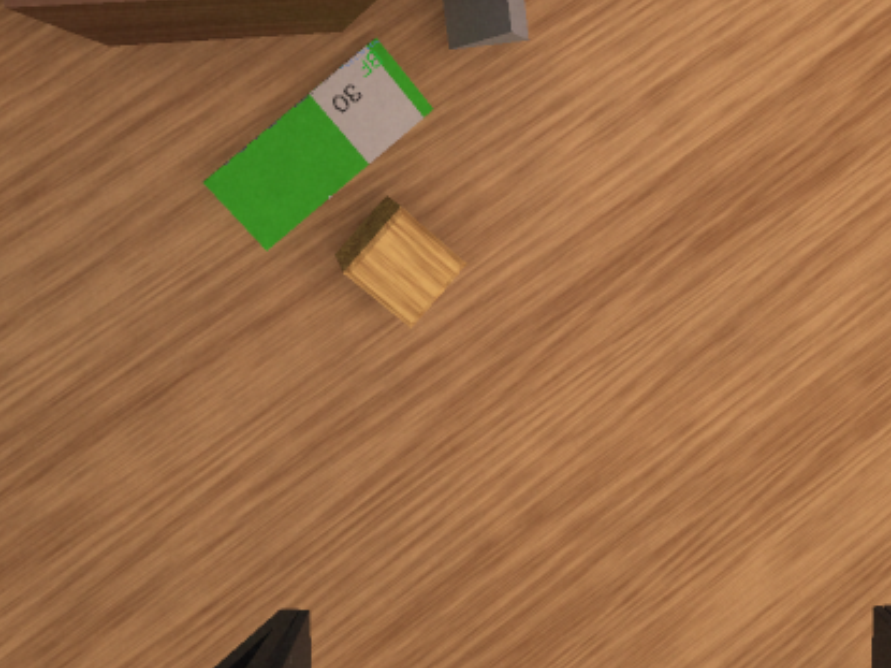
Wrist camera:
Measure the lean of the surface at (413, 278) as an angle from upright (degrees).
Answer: 90
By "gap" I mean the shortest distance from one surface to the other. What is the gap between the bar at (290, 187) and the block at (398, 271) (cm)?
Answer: 1.1
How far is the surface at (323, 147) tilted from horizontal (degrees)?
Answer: 0
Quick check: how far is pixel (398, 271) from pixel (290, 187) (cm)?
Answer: 4.2
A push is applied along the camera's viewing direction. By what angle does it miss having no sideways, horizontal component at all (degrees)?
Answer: 19
